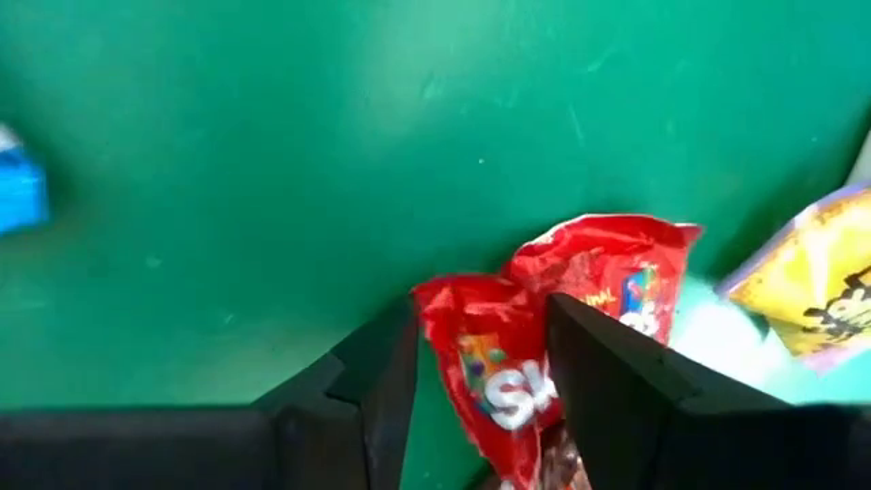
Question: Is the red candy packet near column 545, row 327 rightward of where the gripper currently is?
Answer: Yes.

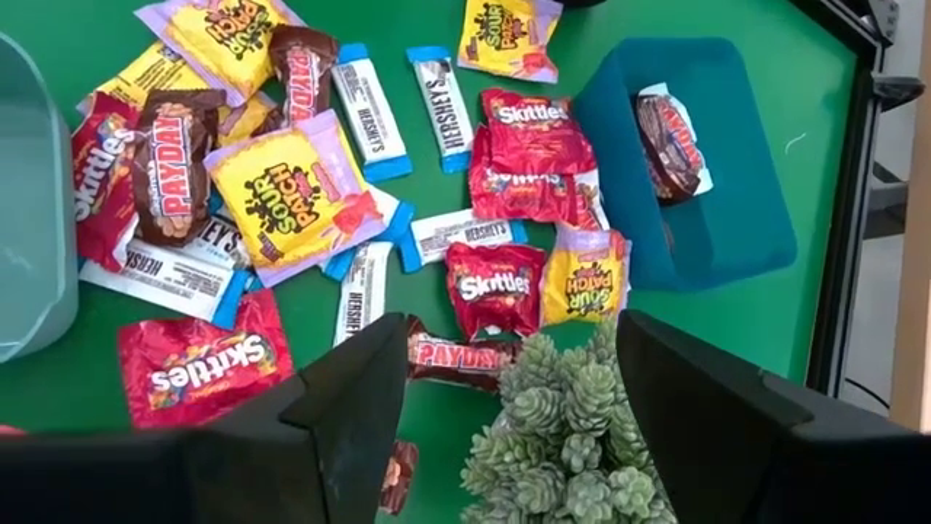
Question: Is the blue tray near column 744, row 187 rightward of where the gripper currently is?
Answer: Yes.

